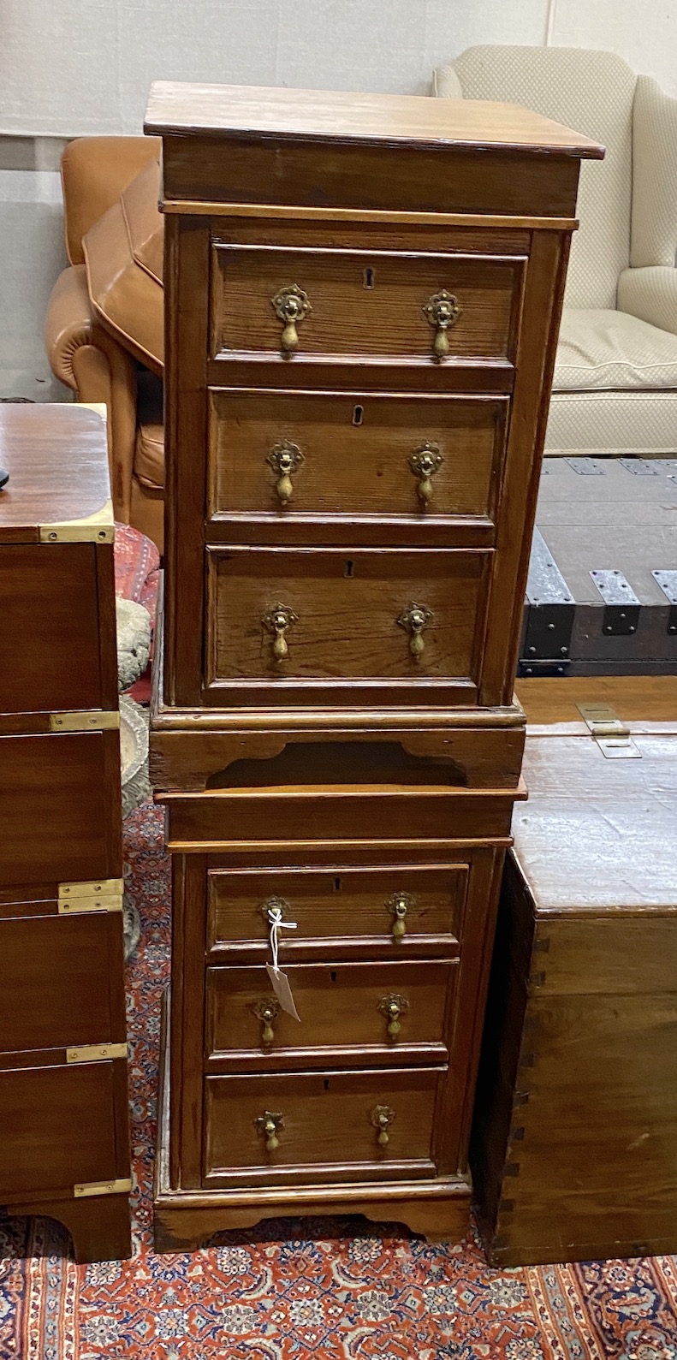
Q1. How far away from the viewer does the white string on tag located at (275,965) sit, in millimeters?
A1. About 2222 millimeters from the camera.

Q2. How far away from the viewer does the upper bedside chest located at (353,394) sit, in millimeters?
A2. About 1975 millimeters from the camera.

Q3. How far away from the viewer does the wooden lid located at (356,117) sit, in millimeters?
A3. About 1976 millimeters from the camera.

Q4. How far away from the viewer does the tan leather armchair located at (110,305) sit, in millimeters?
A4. About 3774 millimeters from the camera.

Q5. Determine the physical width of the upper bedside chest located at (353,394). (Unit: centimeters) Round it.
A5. I'd estimate 40 centimeters.

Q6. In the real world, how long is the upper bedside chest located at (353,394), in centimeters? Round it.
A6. 64 centimeters, roughly.

